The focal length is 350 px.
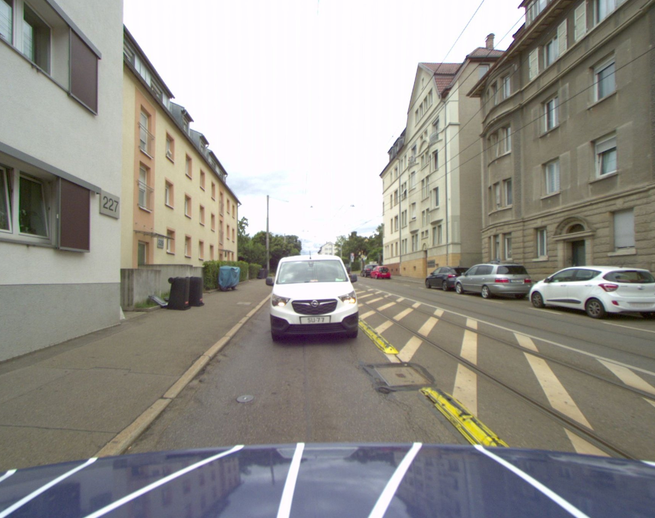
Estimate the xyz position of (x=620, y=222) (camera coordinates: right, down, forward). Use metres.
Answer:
(11.49, -1.43, 14.72)

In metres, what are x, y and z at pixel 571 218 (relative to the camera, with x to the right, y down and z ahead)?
(11.03, -1.79, 16.83)

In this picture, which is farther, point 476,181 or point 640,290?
point 476,181

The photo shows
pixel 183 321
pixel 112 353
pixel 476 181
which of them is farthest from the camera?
pixel 476 181

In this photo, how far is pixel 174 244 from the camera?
19.3 metres

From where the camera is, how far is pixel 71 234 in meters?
6.00

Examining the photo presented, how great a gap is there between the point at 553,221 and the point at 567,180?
1992 millimetres

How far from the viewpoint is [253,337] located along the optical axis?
8.00 meters

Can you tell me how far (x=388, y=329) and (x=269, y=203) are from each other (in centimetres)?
4021

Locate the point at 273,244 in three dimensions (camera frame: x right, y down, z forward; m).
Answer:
(-7.53, -1.86, 46.21)

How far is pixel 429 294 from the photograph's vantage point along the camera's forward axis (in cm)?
1766

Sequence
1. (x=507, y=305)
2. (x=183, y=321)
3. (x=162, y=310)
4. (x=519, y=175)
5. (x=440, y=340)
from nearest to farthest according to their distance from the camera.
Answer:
(x=440, y=340) < (x=183, y=321) < (x=162, y=310) < (x=507, y=305) < (x=519, y=175)

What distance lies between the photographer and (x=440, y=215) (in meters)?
30.4

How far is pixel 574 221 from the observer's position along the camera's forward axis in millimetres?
16780

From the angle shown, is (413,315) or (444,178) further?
(444,178)

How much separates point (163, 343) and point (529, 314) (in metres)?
10.5

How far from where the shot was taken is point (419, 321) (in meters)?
9.82

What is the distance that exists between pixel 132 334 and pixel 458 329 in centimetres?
775

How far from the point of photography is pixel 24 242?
5.64 metres

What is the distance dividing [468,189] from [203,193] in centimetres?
2081

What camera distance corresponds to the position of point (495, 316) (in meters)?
10.9

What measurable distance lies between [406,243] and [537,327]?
107ft

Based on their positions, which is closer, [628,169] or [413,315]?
[413,315]
